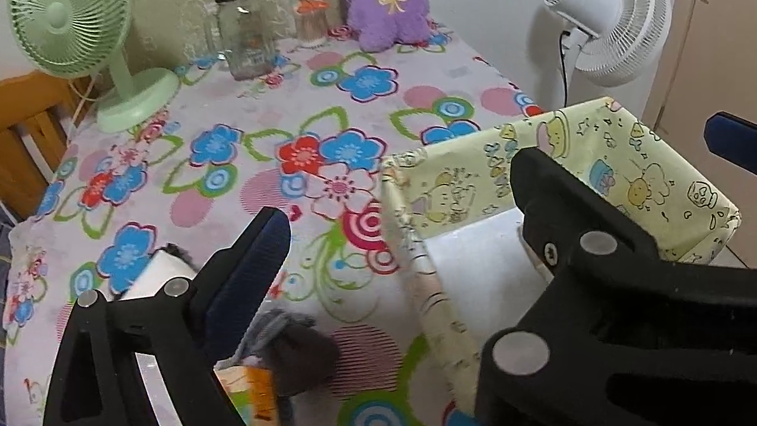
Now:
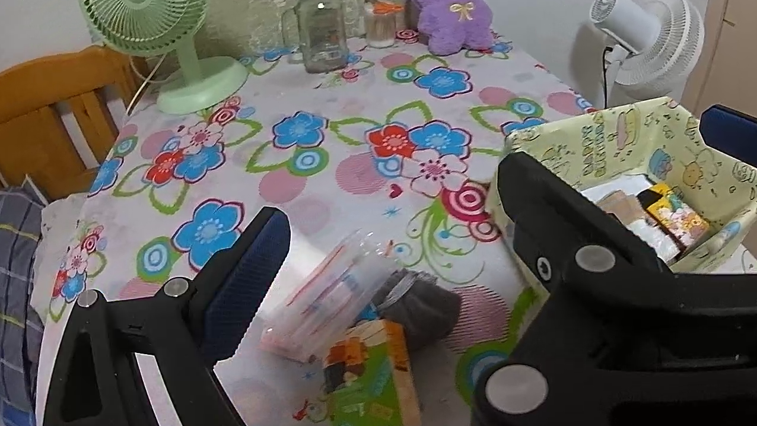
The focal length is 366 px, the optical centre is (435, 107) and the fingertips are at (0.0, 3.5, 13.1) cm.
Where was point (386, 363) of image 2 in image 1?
[246, 411]
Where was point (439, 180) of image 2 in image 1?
[342, 200]
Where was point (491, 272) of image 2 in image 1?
[385, 310]
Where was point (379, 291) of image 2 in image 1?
[251, 333]
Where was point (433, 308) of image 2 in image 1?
[305, 354]
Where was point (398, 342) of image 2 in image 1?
[262, 389]
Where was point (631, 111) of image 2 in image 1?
[555, 120]
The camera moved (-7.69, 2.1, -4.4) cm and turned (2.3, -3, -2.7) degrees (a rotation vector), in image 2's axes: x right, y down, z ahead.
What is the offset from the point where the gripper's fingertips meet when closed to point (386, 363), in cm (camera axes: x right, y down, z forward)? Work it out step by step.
Same point in image 1: (246, 411)
Lens distortion: too large to triangulate
Depth ≈ 17.1 cm
Right of the camera ≈ -2.8 cm
Down from the camera ≈ 14.7 cm
Offset = (right, down, depth) - fingertips = (-2.8, 14.7, 17.1) - (0.0, 3.5, 13.1) = (-2.8, 11.2, 4.0) cm
Between the fingers? no
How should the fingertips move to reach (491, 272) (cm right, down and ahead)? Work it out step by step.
Same point in image 1: (385, 310)
Lens distortion: too large to triangulate
Depth ≈ 27.4 cm
Right of the camera ≈ 4.5 cm
Down from the camera ≈ 13.4 cm
Offset = (right, down, depth) - fingertips = (4.5, 13.4, 27.4) - (0.0, 3.5, 13.1) = (4.5, 9.9, 14.3) cm
Between the fingers? no
